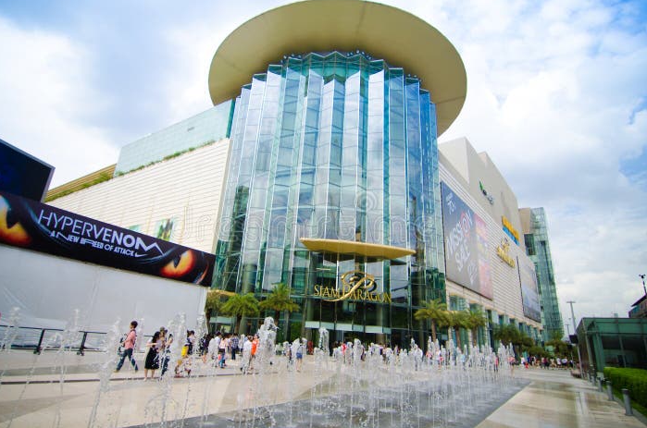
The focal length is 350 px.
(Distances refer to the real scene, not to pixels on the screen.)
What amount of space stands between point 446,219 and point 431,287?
11.2 meters

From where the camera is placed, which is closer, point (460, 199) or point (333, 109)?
point (333, 109)

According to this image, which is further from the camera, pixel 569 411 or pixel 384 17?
pixel 384 17

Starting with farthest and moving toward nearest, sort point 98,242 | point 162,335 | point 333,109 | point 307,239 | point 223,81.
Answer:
1. point 223,81
2. point 333,109
3. point 307,239
4. point 98,242
5. point 162,335

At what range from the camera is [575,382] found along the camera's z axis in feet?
75.3

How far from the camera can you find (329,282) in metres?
27.5

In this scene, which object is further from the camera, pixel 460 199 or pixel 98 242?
pixel 460 199

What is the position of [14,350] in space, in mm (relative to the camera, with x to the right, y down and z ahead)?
(-11673, 5167, 12572)

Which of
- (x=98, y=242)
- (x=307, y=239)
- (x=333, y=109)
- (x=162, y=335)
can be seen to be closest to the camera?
(x=162, y=335)

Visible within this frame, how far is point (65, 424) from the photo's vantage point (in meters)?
5.10

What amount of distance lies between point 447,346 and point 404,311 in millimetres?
7193

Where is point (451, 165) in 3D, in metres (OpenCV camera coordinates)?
(16.36, -6.20, 45.60)

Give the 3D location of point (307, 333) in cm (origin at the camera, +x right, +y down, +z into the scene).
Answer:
(-122, 903, 2627)

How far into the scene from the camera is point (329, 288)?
2731 centimetres

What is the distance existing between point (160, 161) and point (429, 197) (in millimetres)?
32605

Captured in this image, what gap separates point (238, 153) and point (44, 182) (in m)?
19.9

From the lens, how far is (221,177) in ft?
112

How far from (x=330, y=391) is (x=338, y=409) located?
291 cm

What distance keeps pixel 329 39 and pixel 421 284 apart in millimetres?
24805

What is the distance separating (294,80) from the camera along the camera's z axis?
34108 millimetres

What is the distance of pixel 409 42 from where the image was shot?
34.1 meters

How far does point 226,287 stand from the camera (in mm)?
28515

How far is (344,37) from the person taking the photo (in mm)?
33981
